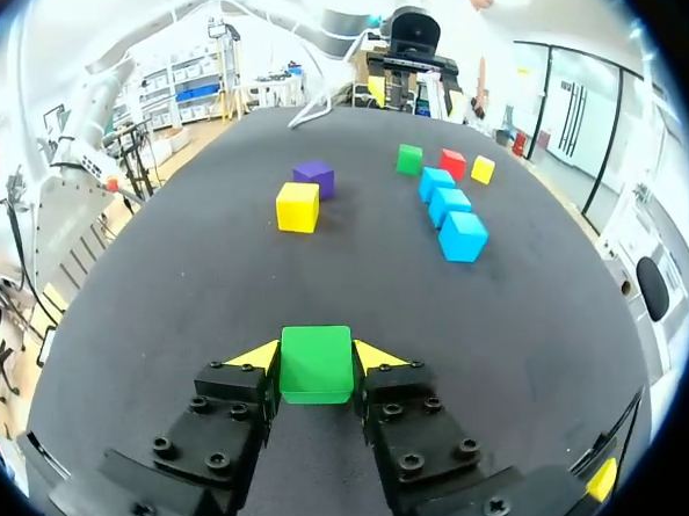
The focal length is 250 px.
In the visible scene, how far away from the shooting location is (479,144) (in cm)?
48.0

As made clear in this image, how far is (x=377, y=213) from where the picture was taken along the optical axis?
9.05 inches

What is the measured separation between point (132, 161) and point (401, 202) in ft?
5.367

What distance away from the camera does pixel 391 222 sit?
0.729 feet

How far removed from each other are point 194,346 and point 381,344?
114 mm

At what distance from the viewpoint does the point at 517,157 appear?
3.135m

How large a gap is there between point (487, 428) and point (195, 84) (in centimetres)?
506.2

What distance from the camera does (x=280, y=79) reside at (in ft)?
6.068

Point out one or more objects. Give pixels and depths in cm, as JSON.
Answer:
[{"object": "green cube", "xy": [316, 369], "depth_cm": 8.7}, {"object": "blue cubes", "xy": [448, 204], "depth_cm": 20.1}]

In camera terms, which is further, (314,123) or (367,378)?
(314,123)

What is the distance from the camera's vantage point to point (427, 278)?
0.579 feet

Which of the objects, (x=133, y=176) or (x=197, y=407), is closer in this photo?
(x=197, y=407)

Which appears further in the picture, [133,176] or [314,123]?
[133,176]

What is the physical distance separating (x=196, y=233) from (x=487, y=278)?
10.14 inches

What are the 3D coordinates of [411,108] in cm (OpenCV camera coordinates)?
(107.9, -230.1, 319.5)

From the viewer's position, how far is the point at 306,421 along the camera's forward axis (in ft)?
0.337

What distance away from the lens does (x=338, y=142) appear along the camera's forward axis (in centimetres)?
37.1

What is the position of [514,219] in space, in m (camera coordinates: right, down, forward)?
(0.215, -0.047, 0.252)
